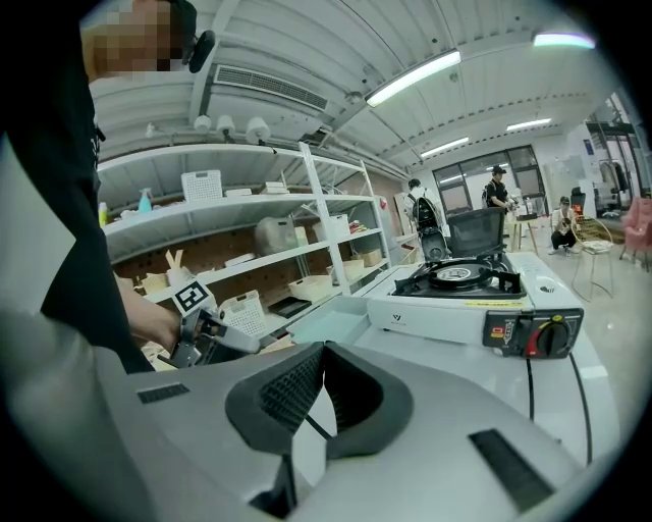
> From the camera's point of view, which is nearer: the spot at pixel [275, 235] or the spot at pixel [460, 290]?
It's the spot at pixel [460, 290].
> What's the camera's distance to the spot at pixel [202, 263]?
Roughly 118.2 cm from the viewpoint.
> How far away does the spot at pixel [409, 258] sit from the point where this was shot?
I'd say 162.1 cm.
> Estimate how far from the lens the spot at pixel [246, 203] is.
88.5 cm.
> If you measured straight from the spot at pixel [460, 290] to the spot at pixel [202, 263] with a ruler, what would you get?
My estimate is 166.6 cm.
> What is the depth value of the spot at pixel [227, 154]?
85.6 cm, roughly.
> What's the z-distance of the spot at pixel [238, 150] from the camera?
Approximately 85.0 cm.
